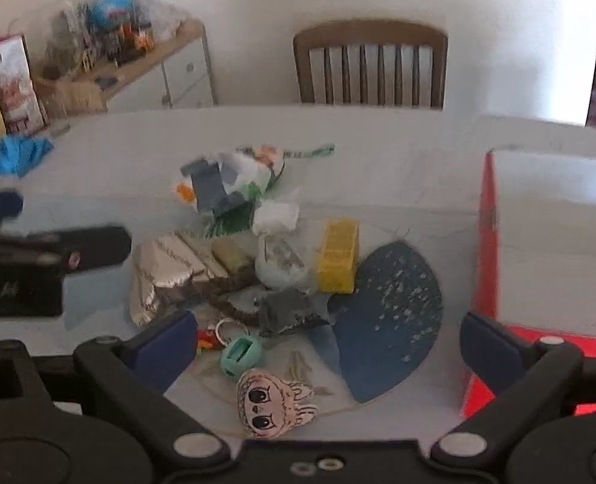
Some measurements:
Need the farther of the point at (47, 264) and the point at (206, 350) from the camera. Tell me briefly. The point at (206, 350), by depth.
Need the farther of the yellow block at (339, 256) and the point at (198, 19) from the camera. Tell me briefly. The point at (198, 19), by depth.
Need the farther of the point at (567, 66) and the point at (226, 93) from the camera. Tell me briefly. The point at (226, 93), by depth.
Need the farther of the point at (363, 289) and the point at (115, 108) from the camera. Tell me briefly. The point at (115, 108), by depth.
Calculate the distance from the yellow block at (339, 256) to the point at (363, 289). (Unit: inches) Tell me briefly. About 1.6 inches apart.
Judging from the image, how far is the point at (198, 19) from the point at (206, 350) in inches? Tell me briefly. Around 50.7 inches.
